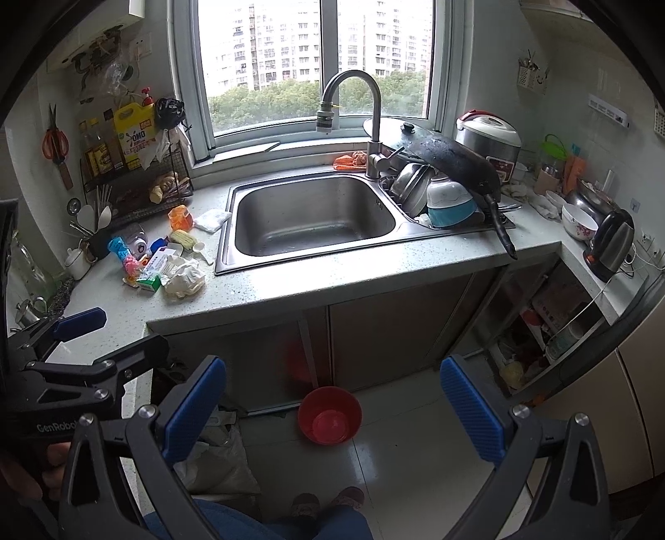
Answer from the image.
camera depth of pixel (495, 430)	6.1 centimeters.
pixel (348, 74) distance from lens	45.9 centimeters.
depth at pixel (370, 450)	86.5 centimeters.
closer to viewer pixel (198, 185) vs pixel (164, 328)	Pixel (164, 328).
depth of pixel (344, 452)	86.4 centimeters.
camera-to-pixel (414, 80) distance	78.4 centimeters.
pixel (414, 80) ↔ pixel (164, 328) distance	122.5 centimeters.
